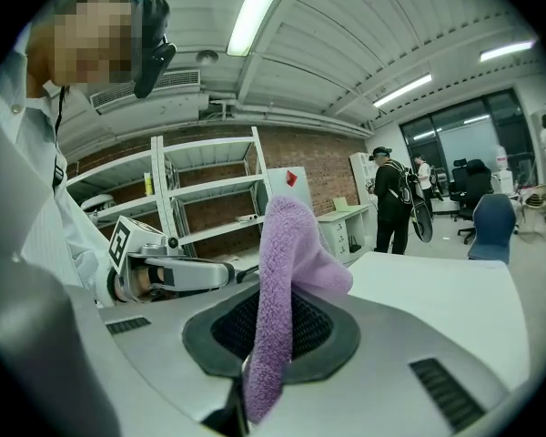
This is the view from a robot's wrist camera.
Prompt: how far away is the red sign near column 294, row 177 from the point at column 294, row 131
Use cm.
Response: 150.7 cm.

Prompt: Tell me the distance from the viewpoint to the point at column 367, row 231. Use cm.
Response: 250.8 cm.

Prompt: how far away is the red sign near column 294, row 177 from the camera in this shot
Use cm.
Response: 158.6 cm.

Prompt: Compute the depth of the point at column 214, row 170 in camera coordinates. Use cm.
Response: 183.1 cm.

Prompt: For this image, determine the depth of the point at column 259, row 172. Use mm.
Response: 1532 mm.

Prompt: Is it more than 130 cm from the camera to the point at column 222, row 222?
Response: Yes.

